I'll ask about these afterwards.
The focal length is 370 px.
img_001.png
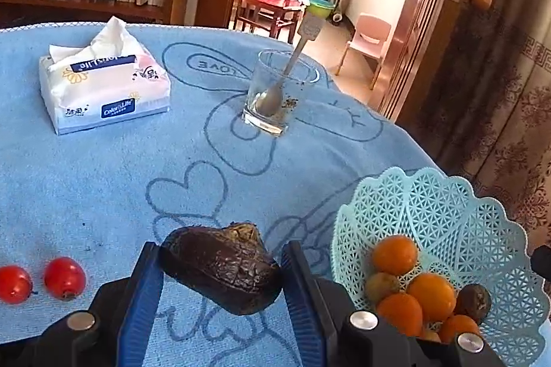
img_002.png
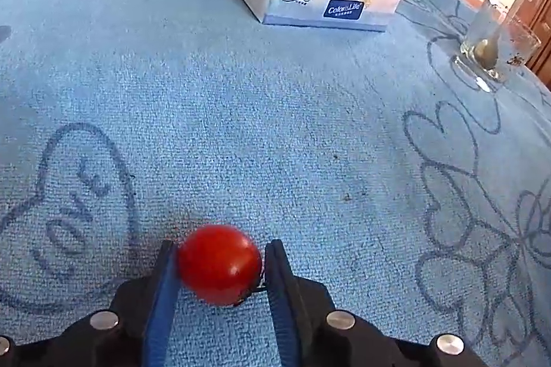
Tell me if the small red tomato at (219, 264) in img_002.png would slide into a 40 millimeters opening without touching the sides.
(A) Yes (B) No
A
